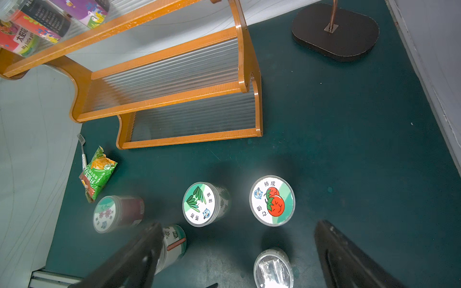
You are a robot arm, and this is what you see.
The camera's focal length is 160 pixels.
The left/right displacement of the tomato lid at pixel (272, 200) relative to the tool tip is 66 mm to the right.
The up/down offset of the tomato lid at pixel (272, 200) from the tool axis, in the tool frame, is 140 mm down.
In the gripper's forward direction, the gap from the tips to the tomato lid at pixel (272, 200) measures 159 mm.
